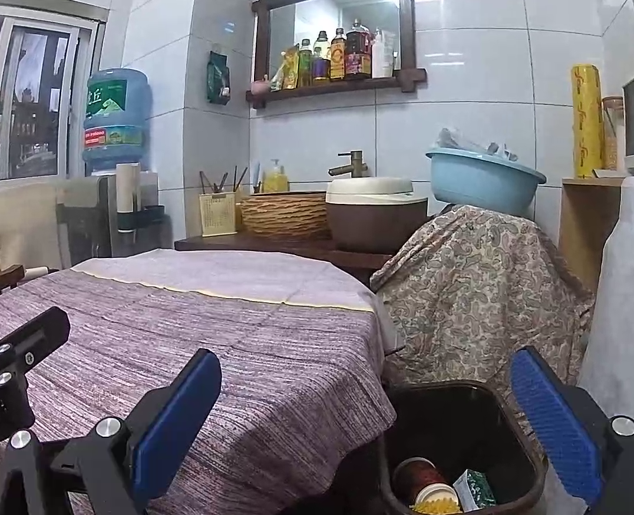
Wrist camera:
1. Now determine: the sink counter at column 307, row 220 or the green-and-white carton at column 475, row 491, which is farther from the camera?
The sink counter
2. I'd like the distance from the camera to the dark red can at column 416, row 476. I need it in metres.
0.508 meters
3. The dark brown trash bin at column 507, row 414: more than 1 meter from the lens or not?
No
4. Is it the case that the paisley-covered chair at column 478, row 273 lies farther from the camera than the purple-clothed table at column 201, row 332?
Yes
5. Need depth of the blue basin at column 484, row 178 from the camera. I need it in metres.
0.803 meters
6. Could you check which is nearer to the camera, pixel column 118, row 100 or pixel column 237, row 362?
Pixel column 237, row 362
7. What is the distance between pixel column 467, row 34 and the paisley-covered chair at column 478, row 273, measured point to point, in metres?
0.910 meters
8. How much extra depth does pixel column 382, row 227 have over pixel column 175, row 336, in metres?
0.428 meters
